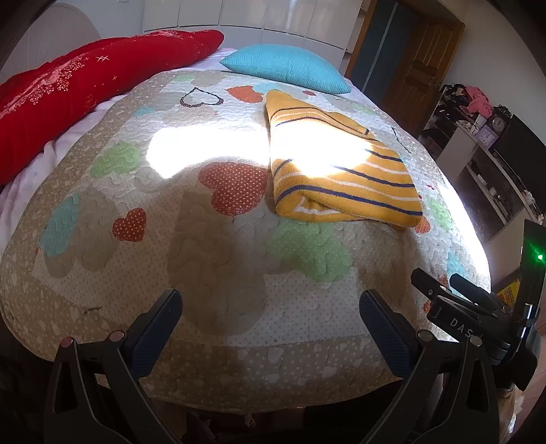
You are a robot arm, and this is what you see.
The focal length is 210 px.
distance from camera to the heart-print quilt at (218, 260)? I need it in centimeters.
Approximately 18.0 cm.
Which one's further back, the spot at pixel (408, 267) or the spot at pixel (212, 125)?
The spot at pixel (212, 125), I'd say.
Tell me how far into the scene the spot at pixel (432, 306) sits, measured from the camera. I need it in centimeters.
The depth is 11.4 cm.
What is the direct line distance between the heart-print quilt at (218, 260) and the spot at pixel (297, 199)? I need it in centimeters.
9.1 cm
If I'm looking through this camera, how far away is the spot at pixel (370, 117)? I need it in centimeters.
51.5 cm or so.
Which has the larger depth value, the spot at pixel (369, 143) or the spot at pixel (142, 71)?
the spot at pixel (142, 71)
camera to the spot at pixel (297, 199) distance pls
I need it in centimeters.
About 19.8 cm from the camera.
